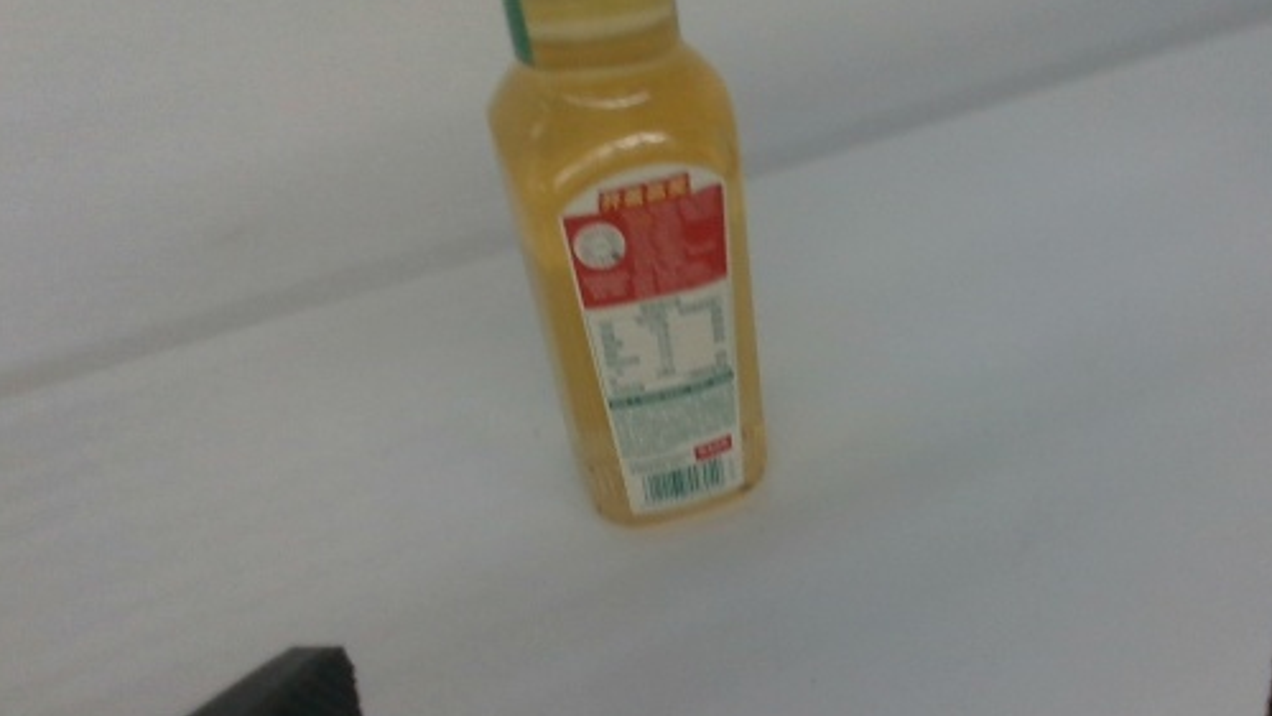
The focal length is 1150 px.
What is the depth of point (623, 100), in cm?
28.2
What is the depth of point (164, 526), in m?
0.395
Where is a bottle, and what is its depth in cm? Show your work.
Location: (610, 108)
Opposite edges: (525, 258), (743, 204)
Size in pixels = √((743 - 525)² + (258 - 204)²) = 225 px
True size ≈ 5.9 cm
Depth = focal length · true size / size in pixels = 1150 · 5.9 / 225 = 30.2 cm
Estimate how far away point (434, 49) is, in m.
0.480
